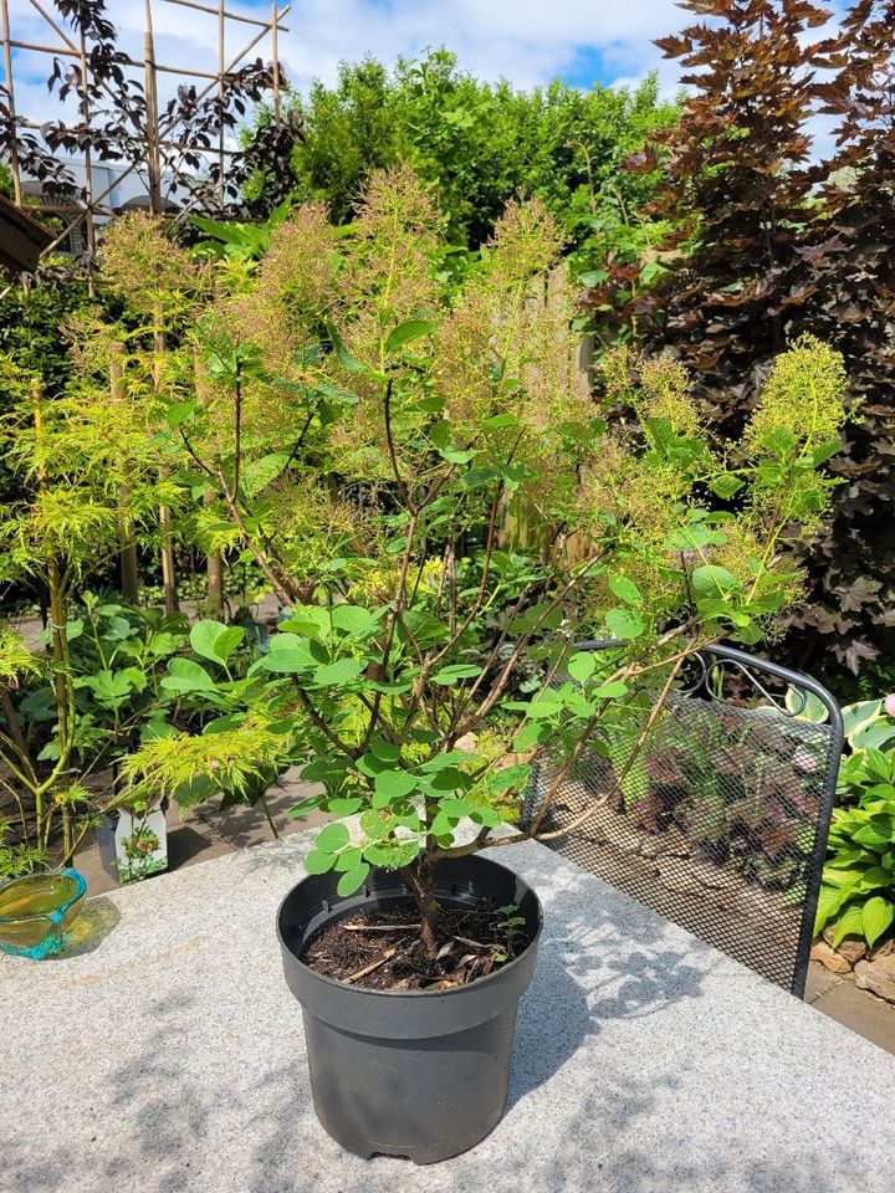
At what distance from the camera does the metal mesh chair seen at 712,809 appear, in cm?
135.0 cm.
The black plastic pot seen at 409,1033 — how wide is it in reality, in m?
0.242 m.
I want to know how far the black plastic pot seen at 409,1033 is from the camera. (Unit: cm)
93.1 cm.
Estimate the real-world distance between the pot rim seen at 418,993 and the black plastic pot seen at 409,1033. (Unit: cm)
3.6 cm.
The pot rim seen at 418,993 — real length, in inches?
7.9 in.
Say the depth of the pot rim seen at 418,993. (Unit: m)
0.924 m.
